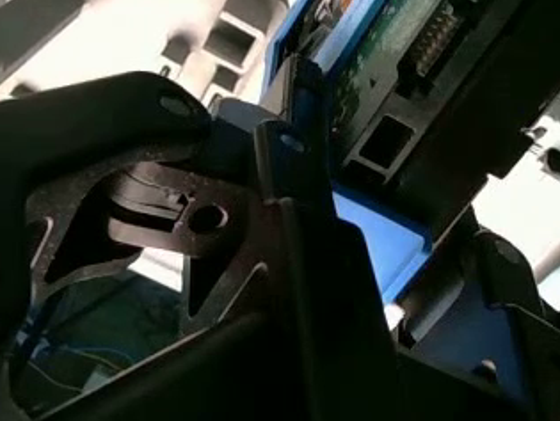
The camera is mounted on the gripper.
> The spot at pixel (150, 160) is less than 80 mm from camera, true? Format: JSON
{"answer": false}
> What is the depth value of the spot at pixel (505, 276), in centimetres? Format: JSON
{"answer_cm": 12.3}
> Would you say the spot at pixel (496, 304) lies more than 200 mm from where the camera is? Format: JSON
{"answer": false}
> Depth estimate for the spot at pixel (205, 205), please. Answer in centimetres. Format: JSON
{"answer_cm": 11.2}
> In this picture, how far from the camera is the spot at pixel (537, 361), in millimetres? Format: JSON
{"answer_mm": 97}
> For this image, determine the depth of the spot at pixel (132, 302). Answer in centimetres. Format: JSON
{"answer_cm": 168.9}
